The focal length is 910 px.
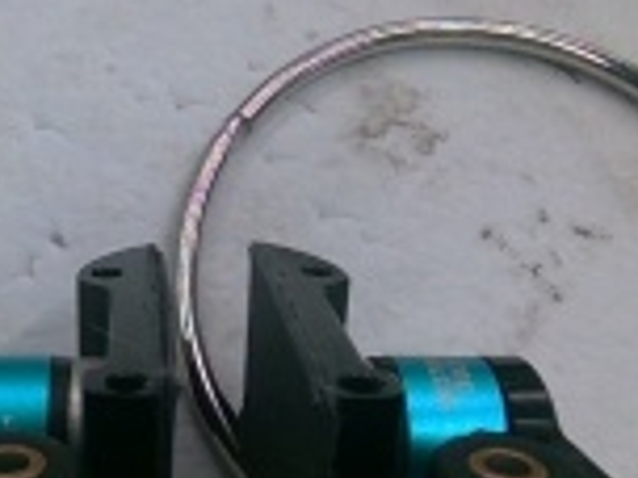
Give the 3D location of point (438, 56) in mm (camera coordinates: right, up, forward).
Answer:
(17, 27, 147)

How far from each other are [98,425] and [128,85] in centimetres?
7.1

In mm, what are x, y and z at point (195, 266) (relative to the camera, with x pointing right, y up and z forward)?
(-16, -4, 119)

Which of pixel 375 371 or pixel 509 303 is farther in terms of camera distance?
pixel 509 303

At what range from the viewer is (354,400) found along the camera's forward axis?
0.07 meters

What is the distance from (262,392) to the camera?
91 millimetres

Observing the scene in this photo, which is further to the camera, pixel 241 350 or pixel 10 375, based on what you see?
pixel 241 350

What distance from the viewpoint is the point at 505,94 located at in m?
0.15

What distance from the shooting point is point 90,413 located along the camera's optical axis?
2.80 inches

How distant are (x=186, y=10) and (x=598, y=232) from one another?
67 millimetres

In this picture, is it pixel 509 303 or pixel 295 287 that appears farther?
pixel 509 303

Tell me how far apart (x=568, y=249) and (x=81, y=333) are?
73 mm

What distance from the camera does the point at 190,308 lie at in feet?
0.38

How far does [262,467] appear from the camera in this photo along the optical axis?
0.09 meters

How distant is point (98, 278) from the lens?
0.294 ft

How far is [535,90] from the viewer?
0.15 m

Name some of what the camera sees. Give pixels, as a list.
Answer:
- large silver metal key ring [497, 211]
